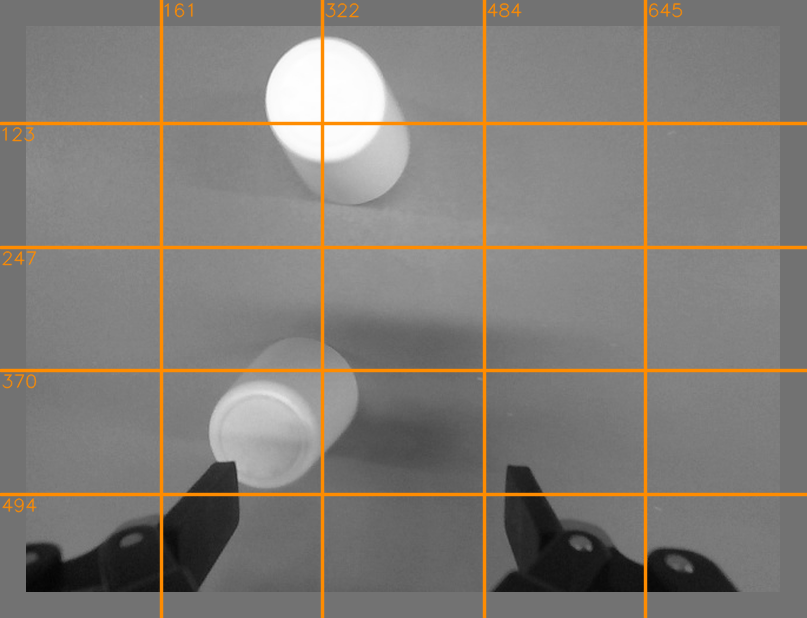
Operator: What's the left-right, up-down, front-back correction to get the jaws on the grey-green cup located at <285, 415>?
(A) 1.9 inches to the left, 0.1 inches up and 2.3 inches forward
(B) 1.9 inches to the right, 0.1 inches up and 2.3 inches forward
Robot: A
